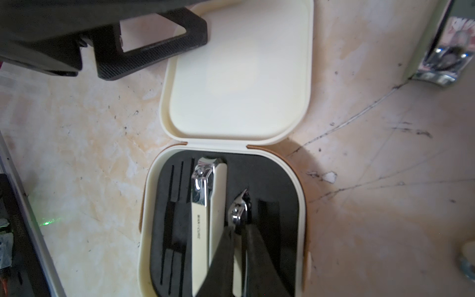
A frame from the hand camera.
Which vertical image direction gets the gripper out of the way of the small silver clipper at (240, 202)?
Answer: down
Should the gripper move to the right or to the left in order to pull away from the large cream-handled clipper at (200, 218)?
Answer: right
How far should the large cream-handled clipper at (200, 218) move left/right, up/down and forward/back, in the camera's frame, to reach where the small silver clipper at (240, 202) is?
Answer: right by 2.4 centimeters, up by 1.0 centimeters and back by 0.2 centimeters
